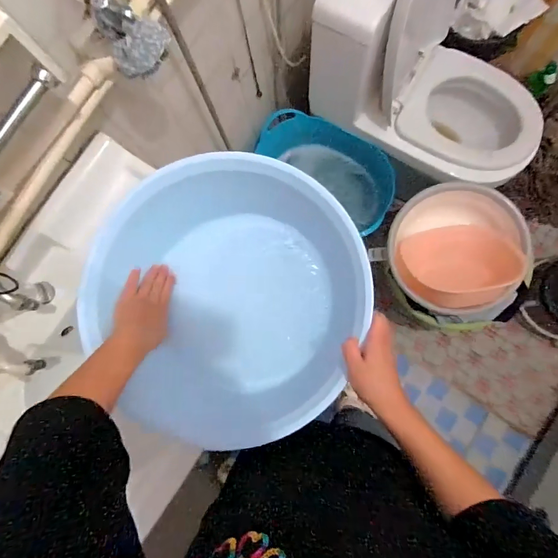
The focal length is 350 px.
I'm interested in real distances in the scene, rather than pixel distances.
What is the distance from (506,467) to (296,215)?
143.5 cm

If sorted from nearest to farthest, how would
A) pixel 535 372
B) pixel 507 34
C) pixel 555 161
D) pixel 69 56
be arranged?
pixel 69 56, pixel 507 34, pixel 555 161, pixel 535 372

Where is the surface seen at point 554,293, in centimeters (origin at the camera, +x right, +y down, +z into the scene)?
(98.9, 5.3, 126.6)

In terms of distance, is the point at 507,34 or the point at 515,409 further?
the point at 515,409

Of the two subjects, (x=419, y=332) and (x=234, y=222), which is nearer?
(x=234, y=222)

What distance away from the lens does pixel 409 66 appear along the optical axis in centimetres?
103.0

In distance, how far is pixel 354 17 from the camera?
0.764 meters

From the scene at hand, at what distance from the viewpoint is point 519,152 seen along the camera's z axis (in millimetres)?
1059

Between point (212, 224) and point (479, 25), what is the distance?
3.569 feet

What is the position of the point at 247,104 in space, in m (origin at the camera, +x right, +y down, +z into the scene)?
(-0.096, -0.525, 1.059)

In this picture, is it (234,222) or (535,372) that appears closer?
(234,222)

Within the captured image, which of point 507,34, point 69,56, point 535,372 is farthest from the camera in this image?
point 535,372

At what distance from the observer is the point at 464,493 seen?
1.199 ft

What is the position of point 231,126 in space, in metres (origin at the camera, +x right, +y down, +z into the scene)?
(-0.142, -0.455, 1.056)

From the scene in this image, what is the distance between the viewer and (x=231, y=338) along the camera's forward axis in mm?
634

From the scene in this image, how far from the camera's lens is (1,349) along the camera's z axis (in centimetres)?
58.2

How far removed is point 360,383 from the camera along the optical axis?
0.431m

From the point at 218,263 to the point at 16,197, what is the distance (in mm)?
324

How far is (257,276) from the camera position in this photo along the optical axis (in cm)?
63.3

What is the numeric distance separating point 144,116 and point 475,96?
98.1cm

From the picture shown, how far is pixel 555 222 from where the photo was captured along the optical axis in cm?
138.4

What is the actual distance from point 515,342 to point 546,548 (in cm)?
143.1

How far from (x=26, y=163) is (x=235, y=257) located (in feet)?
1.149
